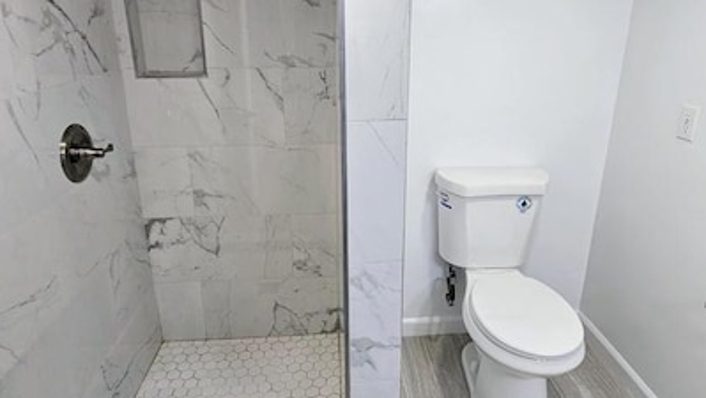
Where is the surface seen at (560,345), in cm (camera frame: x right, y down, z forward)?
(65, 45, 142)

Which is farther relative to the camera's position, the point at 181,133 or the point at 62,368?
the point at 181,133

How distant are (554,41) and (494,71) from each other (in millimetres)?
265

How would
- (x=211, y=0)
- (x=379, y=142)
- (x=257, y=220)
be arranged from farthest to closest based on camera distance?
(x=257, y=220), (x=211, y=0), (x=379, y=142)

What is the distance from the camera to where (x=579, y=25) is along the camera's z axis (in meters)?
1.70

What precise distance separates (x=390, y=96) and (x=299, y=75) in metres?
0.86

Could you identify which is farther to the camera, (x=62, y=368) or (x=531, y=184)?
(x=531, y=184)

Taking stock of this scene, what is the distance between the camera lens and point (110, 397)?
5.50 ft

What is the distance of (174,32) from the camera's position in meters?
1.72

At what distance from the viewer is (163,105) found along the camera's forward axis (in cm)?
178

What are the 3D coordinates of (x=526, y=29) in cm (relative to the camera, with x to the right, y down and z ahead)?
(70, -68, 171)

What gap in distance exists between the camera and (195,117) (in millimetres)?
1805

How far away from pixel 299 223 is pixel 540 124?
1.12 metres

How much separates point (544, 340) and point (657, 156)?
80 cm

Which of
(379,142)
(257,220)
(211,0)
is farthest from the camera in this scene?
(257,220)

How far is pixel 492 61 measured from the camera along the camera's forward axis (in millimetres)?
1750

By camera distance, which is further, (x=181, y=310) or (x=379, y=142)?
(x=181, y=310)

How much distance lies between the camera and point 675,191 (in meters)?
1.52

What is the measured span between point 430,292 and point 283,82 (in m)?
1.18

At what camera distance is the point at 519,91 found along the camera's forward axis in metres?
1.80

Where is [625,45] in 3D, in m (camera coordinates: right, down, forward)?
(1.11, -0.63, 1.73)

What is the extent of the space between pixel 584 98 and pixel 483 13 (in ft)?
1.85

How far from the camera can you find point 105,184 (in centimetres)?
162
